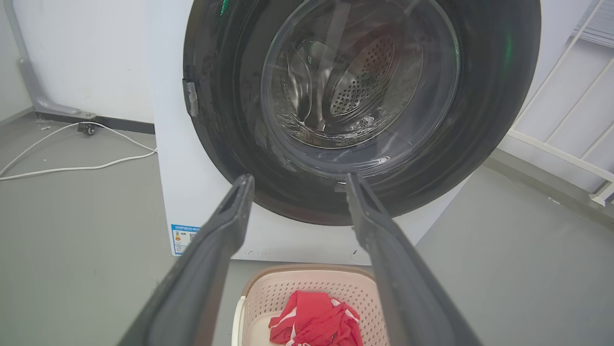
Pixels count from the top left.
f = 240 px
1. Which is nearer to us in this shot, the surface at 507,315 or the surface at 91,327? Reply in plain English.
Going with the surface at 91,327.
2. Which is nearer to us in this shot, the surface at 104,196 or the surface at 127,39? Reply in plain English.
Going with the surface at 104,196.
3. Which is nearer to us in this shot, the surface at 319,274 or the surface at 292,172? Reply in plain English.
Going with the surface at 292,172.
